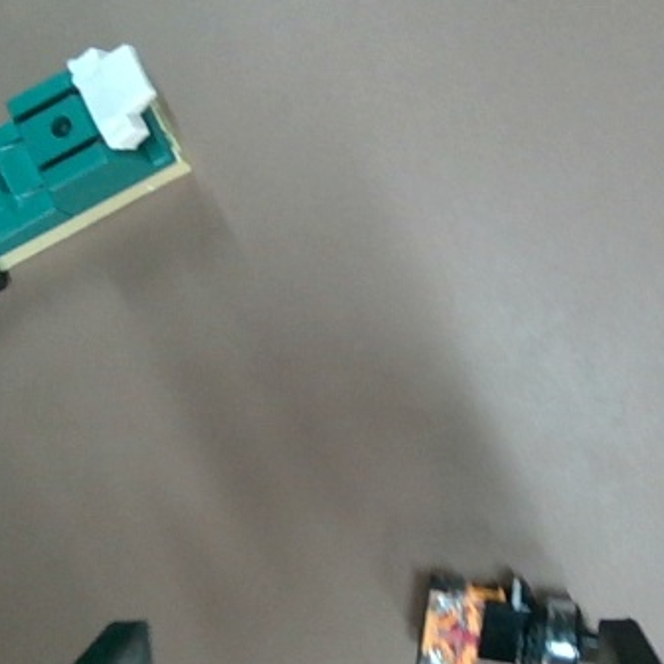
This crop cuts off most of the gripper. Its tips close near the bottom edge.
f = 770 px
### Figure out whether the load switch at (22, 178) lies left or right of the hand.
Left

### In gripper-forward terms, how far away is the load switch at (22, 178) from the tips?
170 millimetres

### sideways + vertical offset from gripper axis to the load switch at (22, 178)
Left 155 millimetres, then up 120 millimetres

